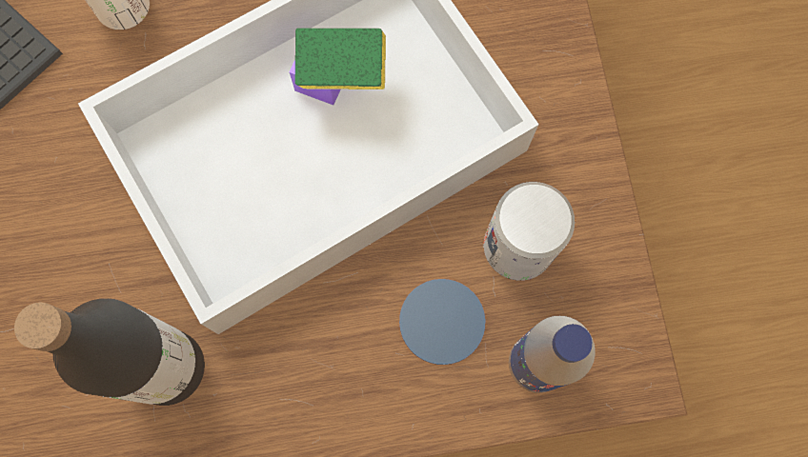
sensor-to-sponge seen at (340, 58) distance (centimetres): 80.0
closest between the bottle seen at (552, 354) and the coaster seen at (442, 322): bottle
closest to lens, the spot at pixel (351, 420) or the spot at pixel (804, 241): spot at pixel (351, 420)
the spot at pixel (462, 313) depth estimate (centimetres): 82.3
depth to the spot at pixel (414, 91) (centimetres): 88.7
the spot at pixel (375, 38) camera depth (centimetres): 79.5
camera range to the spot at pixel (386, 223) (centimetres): 80.6
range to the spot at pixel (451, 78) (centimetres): 89.2
